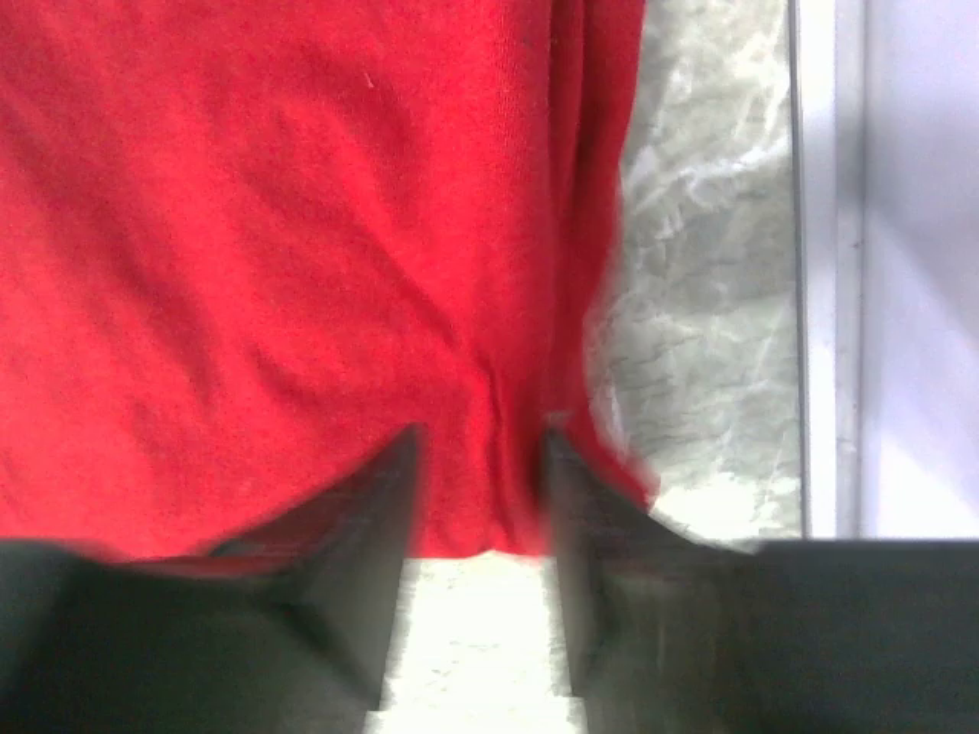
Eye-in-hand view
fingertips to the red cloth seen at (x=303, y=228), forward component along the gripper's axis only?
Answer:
around 5.4 cm
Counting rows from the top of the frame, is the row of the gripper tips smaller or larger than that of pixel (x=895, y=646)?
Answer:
smaller
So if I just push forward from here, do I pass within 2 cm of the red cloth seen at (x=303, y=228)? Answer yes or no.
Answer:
no
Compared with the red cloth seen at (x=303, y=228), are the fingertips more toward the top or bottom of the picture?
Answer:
bottom
